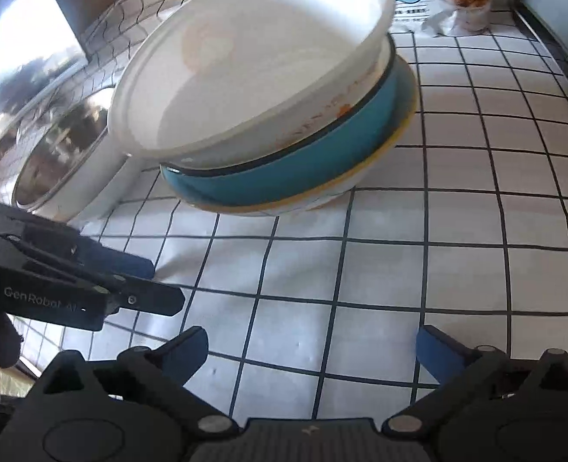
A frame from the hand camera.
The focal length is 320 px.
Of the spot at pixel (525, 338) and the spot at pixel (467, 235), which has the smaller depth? the spot at pixel (525, 338)
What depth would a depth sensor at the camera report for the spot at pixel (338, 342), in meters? 0.155 m
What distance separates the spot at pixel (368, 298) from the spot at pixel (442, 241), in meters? 0.053 m
